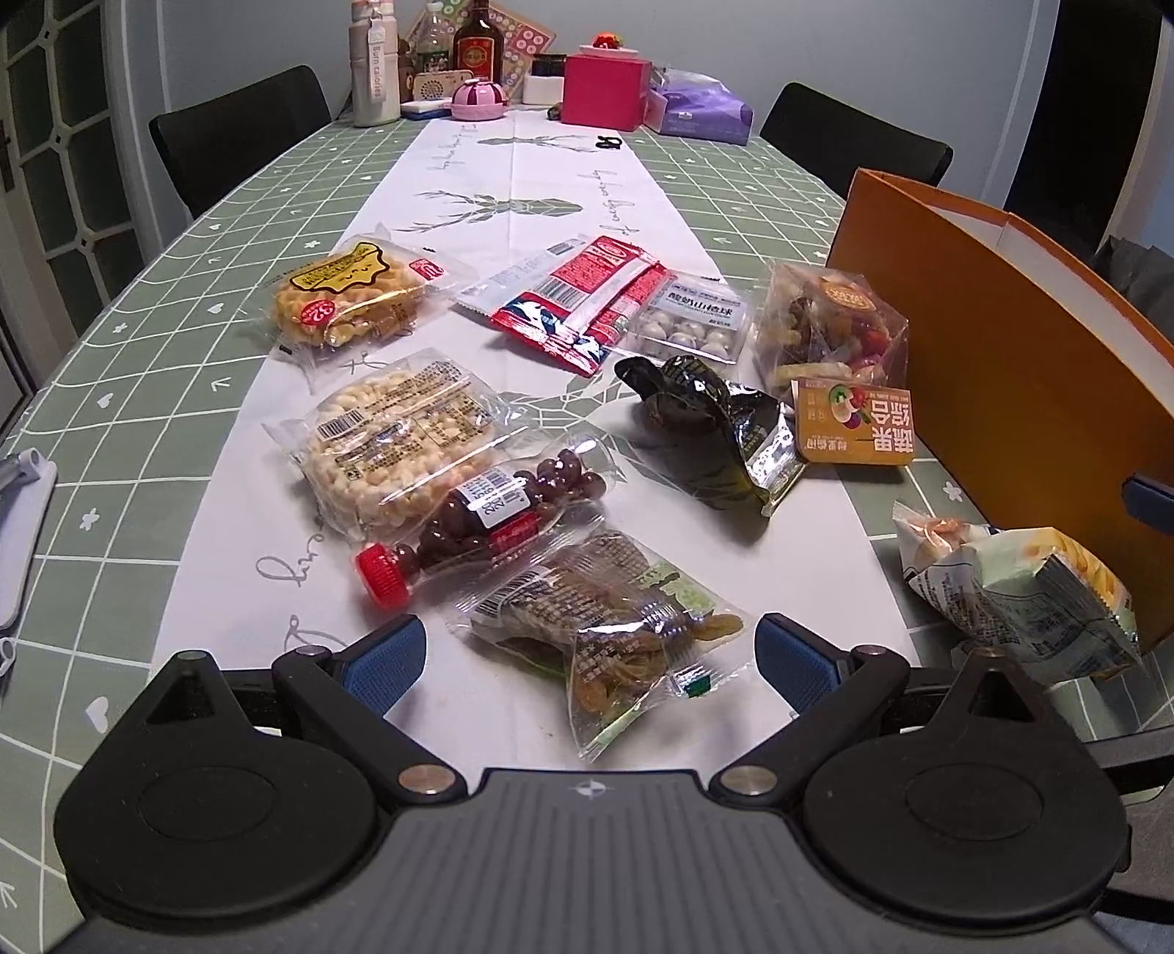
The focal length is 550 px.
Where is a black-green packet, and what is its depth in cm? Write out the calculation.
Location: (687, 398)
Endpoints: (661, 366), (797, 480)
Size in the image = sqrt((797 - 661)^2 + (480 - 366)^2) = 177 px
Real size: about 8.0 cm
Depth = focal length * real size / size in the image = 550 * 8.0 / 177 = 24.9 cm
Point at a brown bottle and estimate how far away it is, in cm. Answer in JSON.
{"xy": [478, 44], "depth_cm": 77.6}
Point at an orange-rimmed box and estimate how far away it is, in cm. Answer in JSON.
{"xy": [1041, 382], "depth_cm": 18.9}
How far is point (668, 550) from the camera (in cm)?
21.5
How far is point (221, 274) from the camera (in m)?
0.353
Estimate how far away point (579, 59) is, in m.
0.636
